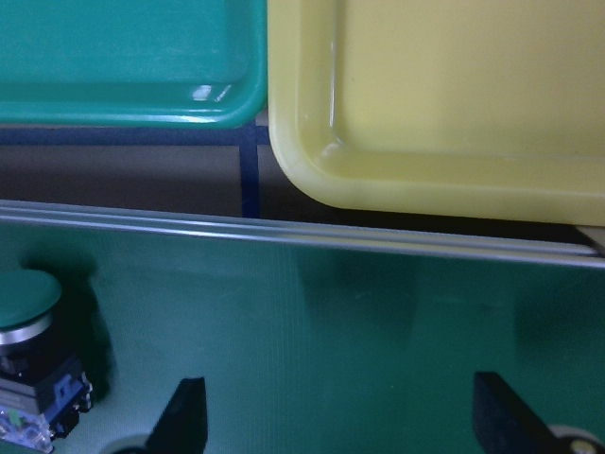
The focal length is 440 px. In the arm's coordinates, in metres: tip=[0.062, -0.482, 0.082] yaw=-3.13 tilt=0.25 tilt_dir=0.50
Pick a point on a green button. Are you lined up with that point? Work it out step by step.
Green button: at (30, 292)
Spot straight below the gripper: (342, 363)
Offset right in the picture ≈ -0.135 m
Offset up in the picture ≈ 0.026 m
Picture right, in the arm's axes = (cos(yaw), sin(yaw)) = (cos(-3.13), sin(-3.13)) = (-1.000, -0.012)
Picture up, in the arm's axes = (-sin(yaw), cos(yaw)) = (0.012, -1.000)
Move = offset right * picture right + offset up * picture up = -0.135 * (-1.000, -0.012) + 0.026 * (0.012, -1.000) = (0.135, -0.024) m
New position = tip + move = (0.062, -0.482) + (0.135, -0.024) = (0.197, -0.506) m
Length of the move = sqrt(0.135^2 + (-0.024)^2) = 0.137 m
Lined up (within 0.02 m)? 0.137 >= 0.02, so no
